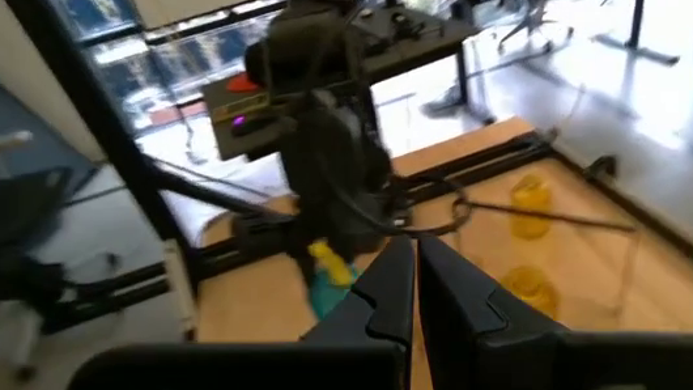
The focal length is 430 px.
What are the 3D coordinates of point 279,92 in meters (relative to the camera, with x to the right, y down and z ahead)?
(-0.056, -0.086, 0.355)

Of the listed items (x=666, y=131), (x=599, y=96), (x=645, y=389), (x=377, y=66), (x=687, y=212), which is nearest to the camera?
(x=645, y=389)

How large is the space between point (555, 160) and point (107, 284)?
90.5cm

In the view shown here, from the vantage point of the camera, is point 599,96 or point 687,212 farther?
point 599,96

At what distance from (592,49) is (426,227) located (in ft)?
10.388

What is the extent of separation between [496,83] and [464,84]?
0.438 m

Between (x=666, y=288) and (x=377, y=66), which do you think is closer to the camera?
(x=666, y=288)

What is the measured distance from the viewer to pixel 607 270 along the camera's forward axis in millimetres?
602

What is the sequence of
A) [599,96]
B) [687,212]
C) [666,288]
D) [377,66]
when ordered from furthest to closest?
1. [599,96]
2. [687,212]
3. [377,66]
4. [666,288]

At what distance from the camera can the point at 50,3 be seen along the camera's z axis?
528mm

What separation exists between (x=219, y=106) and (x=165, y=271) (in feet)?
2.110

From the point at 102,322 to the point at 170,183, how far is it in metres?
1.641

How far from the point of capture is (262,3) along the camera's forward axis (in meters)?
2.949

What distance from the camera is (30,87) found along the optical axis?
3.057 metres

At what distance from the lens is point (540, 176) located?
31.54 inches

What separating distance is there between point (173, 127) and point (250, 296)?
3249 millimetres

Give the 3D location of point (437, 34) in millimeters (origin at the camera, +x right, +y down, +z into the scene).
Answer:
(259, -456, 1175)

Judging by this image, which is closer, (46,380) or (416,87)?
(46,380)

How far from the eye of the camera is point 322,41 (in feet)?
1.134

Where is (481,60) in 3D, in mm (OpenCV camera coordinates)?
(1135, -1123, 3446)

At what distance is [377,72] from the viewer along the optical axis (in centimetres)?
110.6

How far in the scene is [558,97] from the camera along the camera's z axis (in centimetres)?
268.9

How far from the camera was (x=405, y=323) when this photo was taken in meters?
0.063
